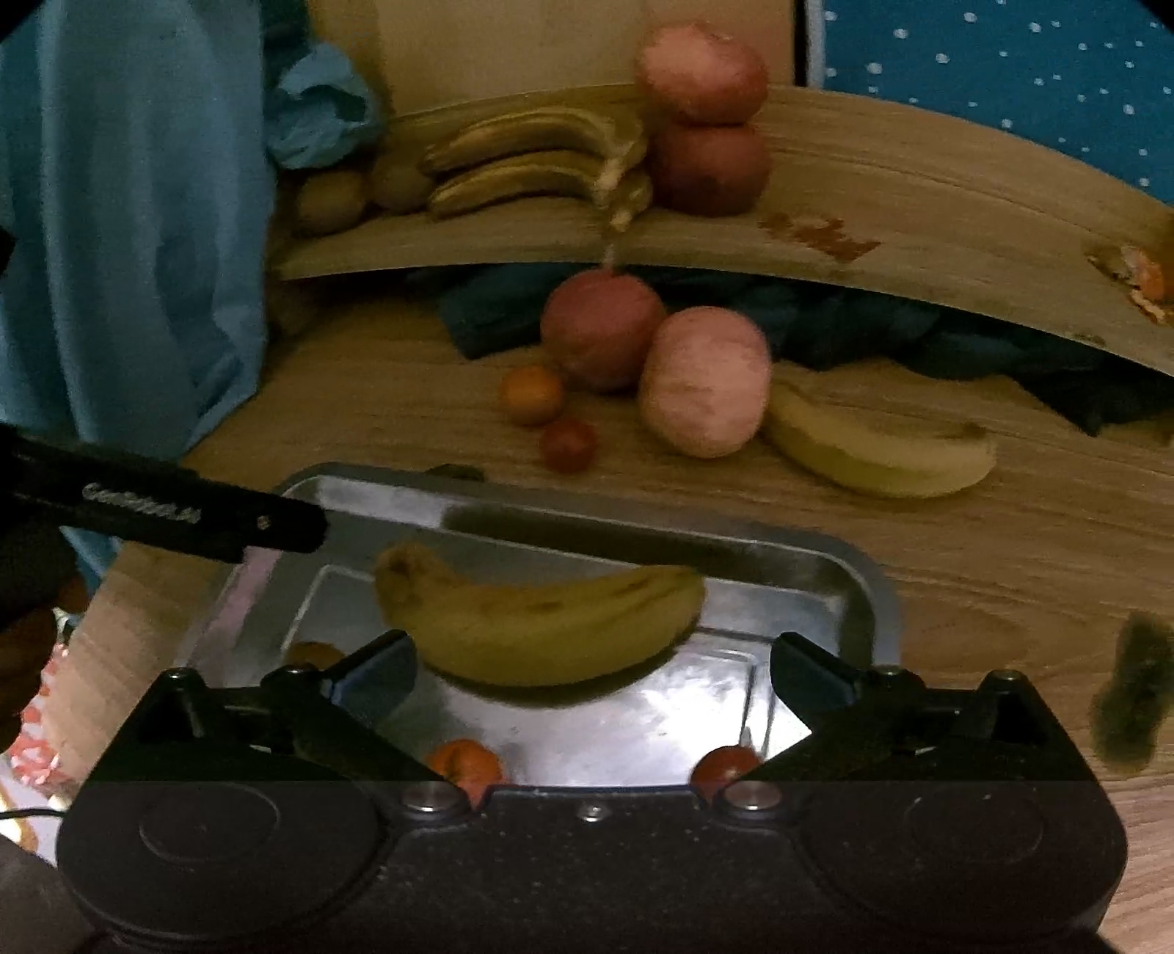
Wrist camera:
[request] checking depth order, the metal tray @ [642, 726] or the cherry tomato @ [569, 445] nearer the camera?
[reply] The metal tray is in front.
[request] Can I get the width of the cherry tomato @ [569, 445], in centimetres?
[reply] 2.6 centimetres
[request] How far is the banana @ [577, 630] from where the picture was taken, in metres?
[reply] I'd estimate 0.174 metres.
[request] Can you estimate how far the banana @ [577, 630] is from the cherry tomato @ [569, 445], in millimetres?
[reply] Somewhere around 96 millimetres.
